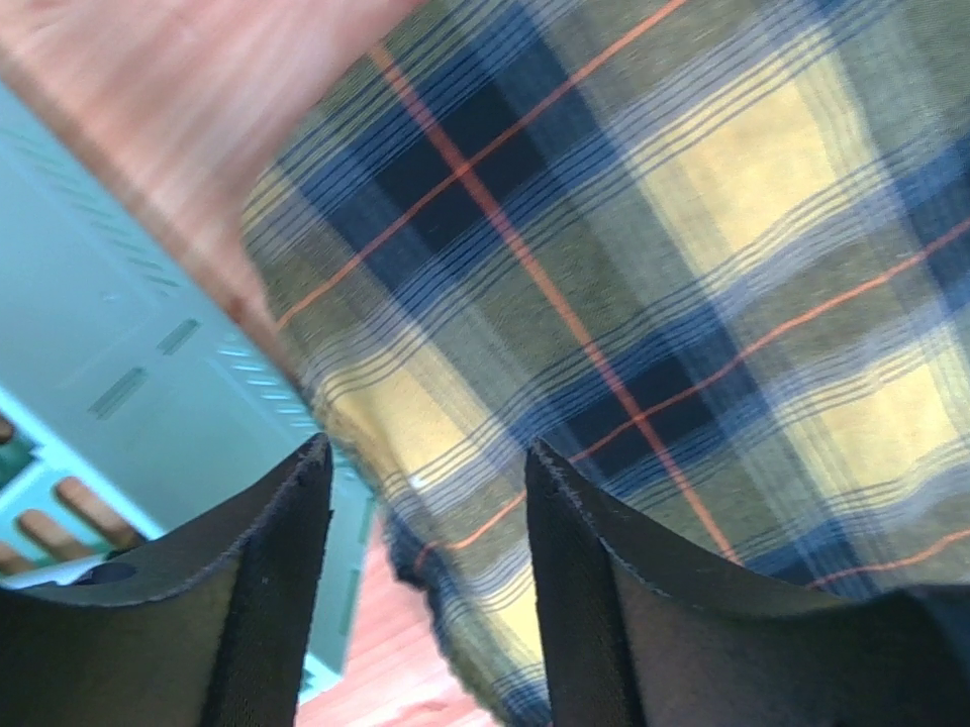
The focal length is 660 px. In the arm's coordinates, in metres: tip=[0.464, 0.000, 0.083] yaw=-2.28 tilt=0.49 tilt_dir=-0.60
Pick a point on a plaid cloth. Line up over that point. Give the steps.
Plaid cloth: at (657, 230)
Where the gripper would land: (441, 346)
Gap right in the image ≈ 0.064 m
Gap up in the image ≈ 0.039 m
Image right, in the arm's axes = (cos(yaw), sin(yaw)) = (cos(-2.28), sin(-2.28)) = (-0.651, -0.759)
Image up, in the arm's axes = (-sin(yaw), cos(yaw)) = (0.759, -0.651)
Move = gap right · image right + gap up · image up = 0.064 · (-0.651, -0.759) + 0.039 · (0.759, -0.651) = (-0.012, -0.074) m
Goal = tip + move = (0.464, 0.000) + (-0.012, -0.074) = (0.452, -0.074) m
Length of the move = √((-0.012)² + (-0.074)²) = 0.075 m
Lined up already (within 0.02 m)? 0.075 ≥ 0.02, so no
